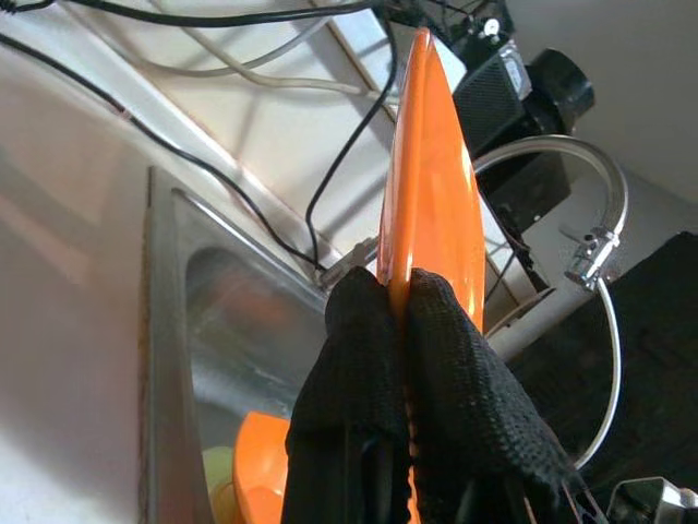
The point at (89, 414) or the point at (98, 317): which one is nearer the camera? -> the point at (89, 414)
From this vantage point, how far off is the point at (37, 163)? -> approximately 263mm
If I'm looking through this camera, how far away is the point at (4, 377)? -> approximately 162mm
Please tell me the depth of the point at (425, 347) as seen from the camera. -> approximately 70mm
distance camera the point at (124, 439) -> approximately 183mm
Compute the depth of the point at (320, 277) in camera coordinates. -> approximately 569mm
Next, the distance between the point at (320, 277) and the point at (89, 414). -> approximately 398mm
